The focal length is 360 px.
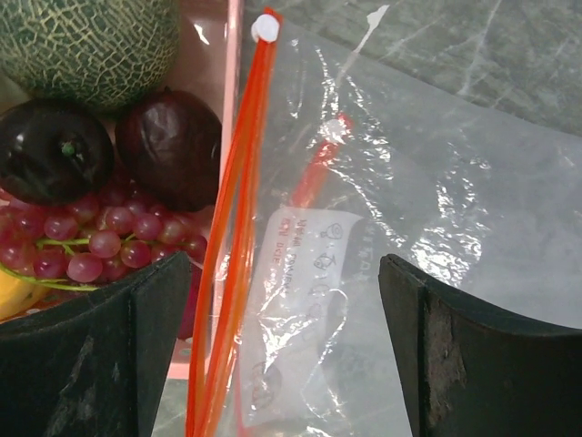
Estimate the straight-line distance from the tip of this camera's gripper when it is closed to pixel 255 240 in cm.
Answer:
7.8

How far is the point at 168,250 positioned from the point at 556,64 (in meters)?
0.343

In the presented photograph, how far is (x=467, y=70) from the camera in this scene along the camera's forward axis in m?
0.292

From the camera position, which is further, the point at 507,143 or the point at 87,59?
the point at 507,143

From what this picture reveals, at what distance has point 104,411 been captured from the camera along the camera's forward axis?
0.273 feet

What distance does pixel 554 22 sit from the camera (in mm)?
291

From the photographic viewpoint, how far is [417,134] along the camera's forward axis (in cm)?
29.5

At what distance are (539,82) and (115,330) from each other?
35.1 centimetres

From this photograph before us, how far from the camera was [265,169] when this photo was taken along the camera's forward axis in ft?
0.963

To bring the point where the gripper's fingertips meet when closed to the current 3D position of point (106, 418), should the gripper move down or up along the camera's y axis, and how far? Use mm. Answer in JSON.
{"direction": "down", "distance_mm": 32}

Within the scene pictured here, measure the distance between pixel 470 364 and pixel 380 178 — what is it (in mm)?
233

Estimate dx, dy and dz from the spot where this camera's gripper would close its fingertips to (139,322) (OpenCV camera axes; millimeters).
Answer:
(-42, 14, -48)

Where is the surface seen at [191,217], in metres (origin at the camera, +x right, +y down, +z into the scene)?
(-0.079, 0.001, 0.265)

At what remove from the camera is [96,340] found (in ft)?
0.262

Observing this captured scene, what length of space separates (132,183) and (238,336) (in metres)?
0.131

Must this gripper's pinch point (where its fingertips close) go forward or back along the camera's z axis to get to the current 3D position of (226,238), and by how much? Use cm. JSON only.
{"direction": "forward", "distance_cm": 6.9}

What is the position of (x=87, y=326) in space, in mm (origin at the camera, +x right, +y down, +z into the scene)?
(-45, 24, 77)

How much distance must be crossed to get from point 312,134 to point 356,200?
65 millimetres

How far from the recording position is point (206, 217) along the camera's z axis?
274 millimetres

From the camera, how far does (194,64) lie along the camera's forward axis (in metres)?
0.282

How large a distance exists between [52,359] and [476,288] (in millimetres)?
317

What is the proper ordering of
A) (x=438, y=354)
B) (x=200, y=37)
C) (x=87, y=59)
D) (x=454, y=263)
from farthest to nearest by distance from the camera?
1. (x=454, y=263)
2. (x=200, y=37)
3. (x=87, y=59)
4. (x=438, y=354)

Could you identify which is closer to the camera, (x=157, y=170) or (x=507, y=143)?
(x=157, y=170)

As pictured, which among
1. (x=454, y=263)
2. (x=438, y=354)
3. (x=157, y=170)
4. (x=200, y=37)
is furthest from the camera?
(x=454, y=263)

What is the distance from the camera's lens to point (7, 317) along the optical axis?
253 millimetres

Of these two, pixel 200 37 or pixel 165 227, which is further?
pixel 200 37

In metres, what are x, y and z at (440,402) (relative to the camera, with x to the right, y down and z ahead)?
(0.036, 0.047, 0.088)
